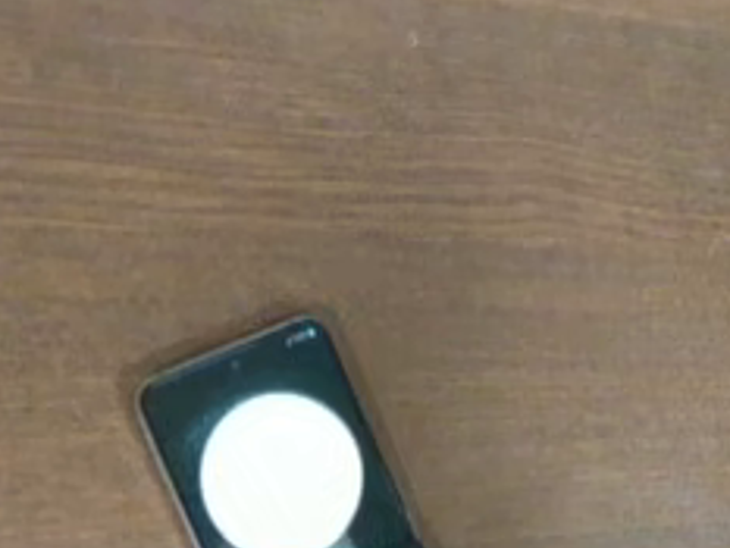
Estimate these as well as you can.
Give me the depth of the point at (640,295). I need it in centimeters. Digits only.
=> 41.9
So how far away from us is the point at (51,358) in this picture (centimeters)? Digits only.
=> 33.9
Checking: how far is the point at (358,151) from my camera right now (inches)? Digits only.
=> 15.5
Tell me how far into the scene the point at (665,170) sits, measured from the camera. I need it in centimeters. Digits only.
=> 44.0
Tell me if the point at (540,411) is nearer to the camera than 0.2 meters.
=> No
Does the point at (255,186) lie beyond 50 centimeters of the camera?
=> No
